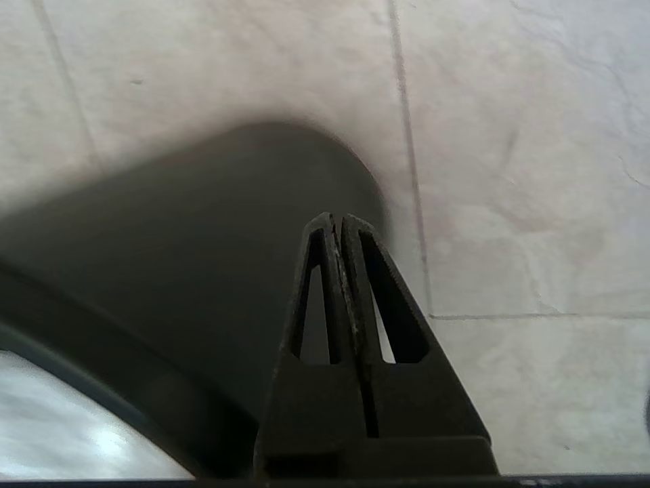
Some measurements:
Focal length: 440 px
[INFO] pixel column 640, row 83 camera range: 30cm
[INFO] pixel column 37, row 94 camera range: 44cm
[INFO] pixel column 18, row 29 camera range: 41cm
[INFO] pixel column 500, row 275 camera range: 38cm
[INFO] pixel column 488, row 145 camera range: 34cm
[INFO] pixel column 93, row 66 camera range: 41cm
[INFO] pixel column 18, row 29 distance from pixel column 500, row 275: 51cm
[INFO] pixel column 597, row 405 observed depth: 41cm
